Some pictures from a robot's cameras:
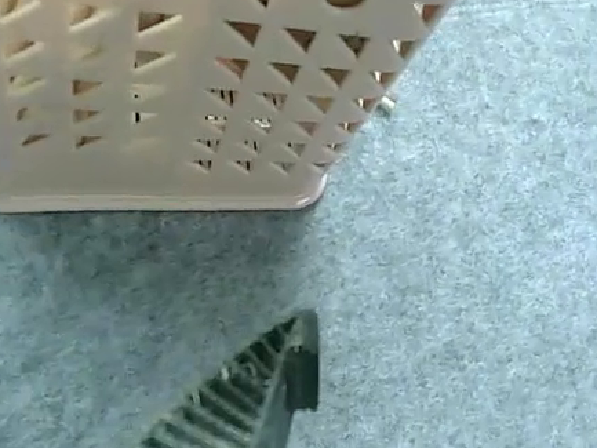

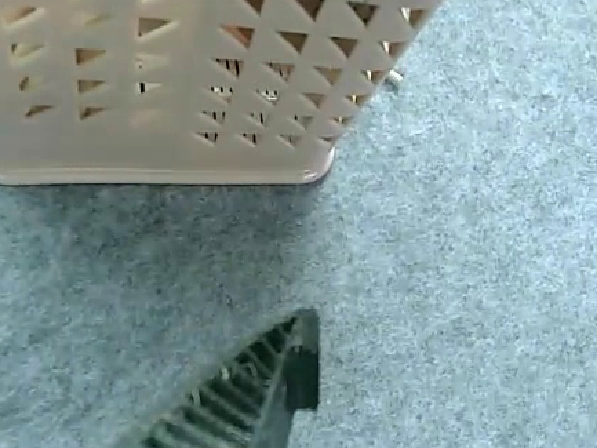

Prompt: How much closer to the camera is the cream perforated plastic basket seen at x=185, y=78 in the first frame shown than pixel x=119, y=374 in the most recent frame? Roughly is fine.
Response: 0.04 meters

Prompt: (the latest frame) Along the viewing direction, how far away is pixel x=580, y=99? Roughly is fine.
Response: 0.34 meters

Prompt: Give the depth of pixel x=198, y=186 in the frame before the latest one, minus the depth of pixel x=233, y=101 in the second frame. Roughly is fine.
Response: 0.04 meters

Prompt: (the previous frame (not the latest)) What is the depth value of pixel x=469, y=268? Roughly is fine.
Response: 0.29 meters

